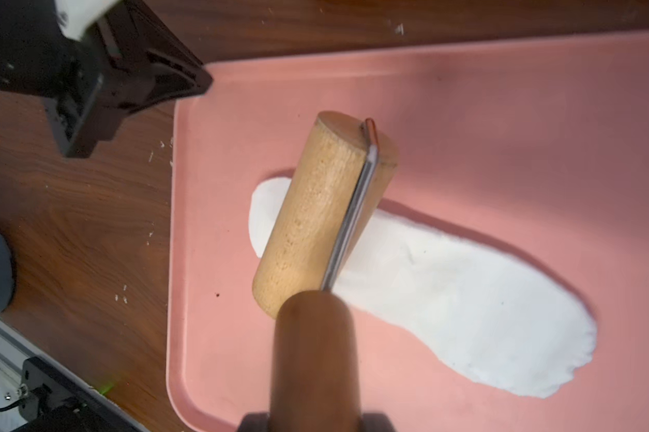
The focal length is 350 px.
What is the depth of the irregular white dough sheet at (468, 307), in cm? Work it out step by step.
Actual span ≈ 7.2 cm
Endpoints: (439, 359), (502, 251)
Span in pixels = √((502 − 439)² + (359 − 251)²) = 125 px
Depth = focal length × actual span ÷ span in pixels = 350 × 7.2 ÷ 125 = 20.2 cm
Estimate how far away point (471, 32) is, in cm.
20.7
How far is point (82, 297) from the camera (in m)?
0.361
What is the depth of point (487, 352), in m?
0.208
